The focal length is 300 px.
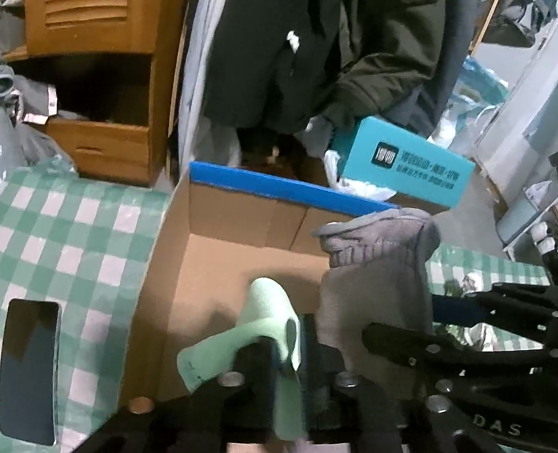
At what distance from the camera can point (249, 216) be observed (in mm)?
321

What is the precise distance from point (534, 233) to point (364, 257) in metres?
1.453

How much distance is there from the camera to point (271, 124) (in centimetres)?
58.9

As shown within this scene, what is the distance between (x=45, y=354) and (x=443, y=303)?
35.8 cm

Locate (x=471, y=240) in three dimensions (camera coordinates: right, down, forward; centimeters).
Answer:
(90.3, 5.4, 116.7)

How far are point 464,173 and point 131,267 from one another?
0.716 meters

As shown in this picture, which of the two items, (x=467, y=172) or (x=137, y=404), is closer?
(x=137, y=404)

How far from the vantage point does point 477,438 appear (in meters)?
0.044

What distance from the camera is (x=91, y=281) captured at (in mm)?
283

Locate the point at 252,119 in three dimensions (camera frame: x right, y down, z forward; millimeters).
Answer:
(-51, -211, 549)

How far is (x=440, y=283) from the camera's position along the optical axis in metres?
0.414

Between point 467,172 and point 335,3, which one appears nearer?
point 335,3

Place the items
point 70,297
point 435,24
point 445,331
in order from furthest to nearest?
point 435,24 > point 445,331 > point 70,297

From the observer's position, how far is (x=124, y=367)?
0.476 feet

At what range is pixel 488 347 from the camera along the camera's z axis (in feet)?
1.036

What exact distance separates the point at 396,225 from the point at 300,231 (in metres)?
0.168

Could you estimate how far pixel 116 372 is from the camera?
0.773ft
